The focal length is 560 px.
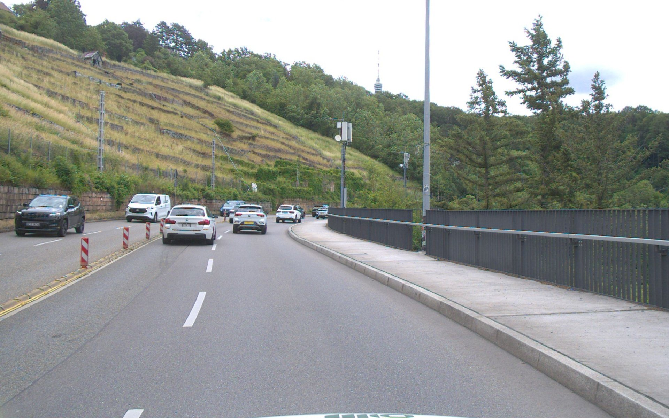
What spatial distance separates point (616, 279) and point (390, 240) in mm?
12198

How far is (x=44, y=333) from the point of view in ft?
22.7

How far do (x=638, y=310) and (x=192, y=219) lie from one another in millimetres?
15674

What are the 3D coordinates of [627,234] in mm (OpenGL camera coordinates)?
(4328, -417, -8468)

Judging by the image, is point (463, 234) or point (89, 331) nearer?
point (89, 331)

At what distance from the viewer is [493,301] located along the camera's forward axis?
27.0 ft

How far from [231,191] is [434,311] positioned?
64.8 metres

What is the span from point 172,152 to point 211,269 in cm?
6276

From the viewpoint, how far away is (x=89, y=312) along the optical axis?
26.9 feet

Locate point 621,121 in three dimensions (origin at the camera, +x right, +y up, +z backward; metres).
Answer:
(8.68, 2.48, -17.37)

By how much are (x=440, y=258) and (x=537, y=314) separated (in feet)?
26.7

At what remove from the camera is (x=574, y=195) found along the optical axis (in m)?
21.3

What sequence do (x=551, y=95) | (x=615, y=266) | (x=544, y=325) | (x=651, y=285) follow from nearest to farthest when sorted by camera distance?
1. (x=544, y=325)
2. (x=651, y=285)
3. (x=615, y=266)
4. (x=551, y=95)

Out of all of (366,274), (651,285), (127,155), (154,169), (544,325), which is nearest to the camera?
(544,325)

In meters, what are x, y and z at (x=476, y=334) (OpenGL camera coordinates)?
(1.67, -1.51, -6.90)

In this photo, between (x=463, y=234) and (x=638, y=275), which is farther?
(x=463, y=234)

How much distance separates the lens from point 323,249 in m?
19.3

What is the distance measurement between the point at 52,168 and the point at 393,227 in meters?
22.4

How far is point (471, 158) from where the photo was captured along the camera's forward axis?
101 ft

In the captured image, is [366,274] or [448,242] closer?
[366,274]

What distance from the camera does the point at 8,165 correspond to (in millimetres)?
26545

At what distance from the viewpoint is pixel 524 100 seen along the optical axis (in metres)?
26.0

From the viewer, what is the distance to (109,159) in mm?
44565
